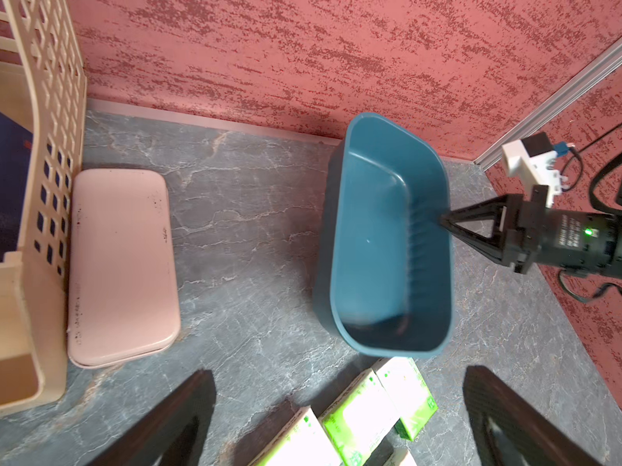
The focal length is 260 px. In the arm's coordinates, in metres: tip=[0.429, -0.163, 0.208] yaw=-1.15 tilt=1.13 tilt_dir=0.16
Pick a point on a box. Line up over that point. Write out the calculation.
Box: pixel (300, 445)
Where the gripper would land: (239, 405)
Gap right in the image ≈ 0.051 m
Gap up in the image ≈ -0.027 m
Image right, in the arm's axes = (cos(yaw), sin(yaw)) = (cos(-1.15), sin(-1.15)) = (0.408, -0.913)
Image up, in the arm's axes = (-sin(yaw), cos(yaw)) = (0.913, 0.408)
Move = gap right × image right + gap up × image up = 0.051 × (0.408, -0.913) + (-0.027) × (0.913, 0.408) = (-0.004, -0.058) m
Target = tip + move = (0.429, -0.163) + (-0.004, -0.058) = (0.425, -0.221) m
Distance to move = √((-0.004)² + (-0.058)²) = 0.058 m
Already lined up (within 0.02 m)? 0.058 ≥ 0.02, so no
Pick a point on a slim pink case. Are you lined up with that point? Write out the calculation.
Slim pink case: pixel (123, 302)
Where the gripper would land: (239, 405)
Gap right in the image ≈ -0.108 m
Gap up in the image ≈ 0.063 m
Image right, in the arm's axes = (cos(yaw), sin(yaw)) = (cos(-1.15), sin(-1.15)) = (0.408, -0.913)
Image up, in the arm's axes = (-sin(yaw), cos(yaw)) = (0.913, 0.408)
Move = gap right × image right + gap up × image up = -0.108 × (0.408, -0.913) + 0.063 × (0.913, 0.408) = (0.013, 0.124) m
Target = tip + move = (0.429, -0.163) + (0.013, 0.124) = (0.442, -0.039) m
Distance to move = √(0.013² + 0.124²) = 0.125 m
Lined up (within 0.02 m)? 0.125 ≥ 0.02, so no
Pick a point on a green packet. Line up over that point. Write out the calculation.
Green packet: pixel (396, 371)
Where the gripper would land: (239, 405)
Gap right in the image ≈ 0.160 m
Gap up in the image ≈ 0.032 m
Image right, in the arm's axes = (cos(yaw), sin(yaw)) = (cos(-1.15), sin(-1.15)) = (0.408, -0.913)
Image up, in the arm's axes = (-sin(yaw), cos(yaw)) = (0.913, 0.408)
Move = gap right × image right + gap up × image up = 0.160 × (0.408, -0.913) + 0.032 × (0.913, 0.408) = (0.094, -0.133) m
Target = tip + move = (0.429, -0.163) + (0.094, -0.133) = (0.523, -0.296) m
Distance to move = √(0.094² + (-0.133)²) = 0.163 m
Already lined up (within 0.02 m)? 0.163 ≥ 0.02, so no
